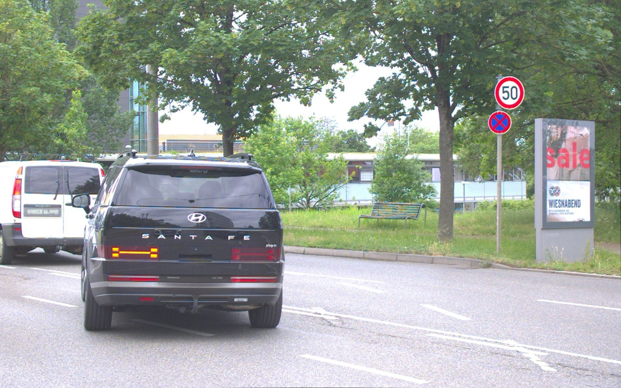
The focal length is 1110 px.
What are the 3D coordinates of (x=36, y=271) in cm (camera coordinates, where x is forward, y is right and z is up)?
(1893, -465, -138)

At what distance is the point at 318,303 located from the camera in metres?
13.8

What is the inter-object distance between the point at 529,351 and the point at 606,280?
7.89 metres

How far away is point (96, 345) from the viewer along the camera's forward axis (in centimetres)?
977

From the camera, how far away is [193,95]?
1164 inches

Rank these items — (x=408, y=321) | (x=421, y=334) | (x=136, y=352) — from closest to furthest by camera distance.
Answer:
(x=136, y=352)
(x=421, y=334)
(x=408, y=321)

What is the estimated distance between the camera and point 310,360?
9.18 m

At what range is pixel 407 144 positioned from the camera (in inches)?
2837

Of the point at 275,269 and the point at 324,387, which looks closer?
the point at 324,387

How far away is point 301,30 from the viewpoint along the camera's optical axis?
27911mm

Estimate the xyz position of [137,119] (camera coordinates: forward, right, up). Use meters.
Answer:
(68.02, -10.48, 4.32)

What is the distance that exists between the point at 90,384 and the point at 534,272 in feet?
39.5

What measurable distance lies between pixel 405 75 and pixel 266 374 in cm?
1534

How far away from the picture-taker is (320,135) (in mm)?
74546

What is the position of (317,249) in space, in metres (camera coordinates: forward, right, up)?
(23.80, 0.20, -1.26)

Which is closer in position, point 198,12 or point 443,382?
point 443,382

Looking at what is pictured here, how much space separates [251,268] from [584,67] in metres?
18.8

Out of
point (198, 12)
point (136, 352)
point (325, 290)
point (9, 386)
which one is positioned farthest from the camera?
point (198, 12)

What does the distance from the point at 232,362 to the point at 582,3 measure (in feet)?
54.3

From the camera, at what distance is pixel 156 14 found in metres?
26.8

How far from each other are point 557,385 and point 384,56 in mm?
16262

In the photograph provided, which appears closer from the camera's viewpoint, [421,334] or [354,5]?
[421,334]

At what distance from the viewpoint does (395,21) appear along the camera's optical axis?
20.7m
